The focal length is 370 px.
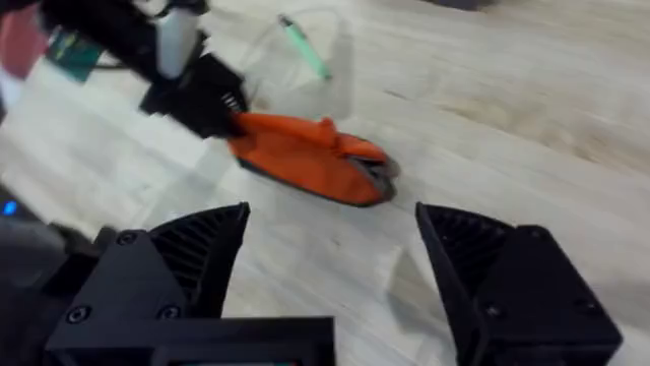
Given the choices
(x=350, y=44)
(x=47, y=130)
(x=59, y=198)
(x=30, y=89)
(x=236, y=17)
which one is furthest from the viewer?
(x=30, y=89)

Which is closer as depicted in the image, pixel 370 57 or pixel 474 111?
pixel 474 111

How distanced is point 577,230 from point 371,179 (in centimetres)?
22.2

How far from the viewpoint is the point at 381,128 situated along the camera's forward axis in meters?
0.492

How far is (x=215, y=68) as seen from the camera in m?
0.436

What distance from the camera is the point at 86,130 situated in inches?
28.06

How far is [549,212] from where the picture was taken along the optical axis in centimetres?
39.9

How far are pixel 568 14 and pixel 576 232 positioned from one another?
257 mm

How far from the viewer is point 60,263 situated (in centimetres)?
44.6

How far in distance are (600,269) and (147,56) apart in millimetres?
500

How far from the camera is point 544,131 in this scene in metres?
0.419

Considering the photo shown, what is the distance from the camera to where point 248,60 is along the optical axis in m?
0.603

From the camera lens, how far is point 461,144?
449 mm

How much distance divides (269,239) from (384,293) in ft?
0.566

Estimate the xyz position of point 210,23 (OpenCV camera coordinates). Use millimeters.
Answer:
(-210, -272, 657)

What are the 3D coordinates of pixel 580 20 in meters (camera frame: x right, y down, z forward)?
(0.293, -0.183, 0.432)

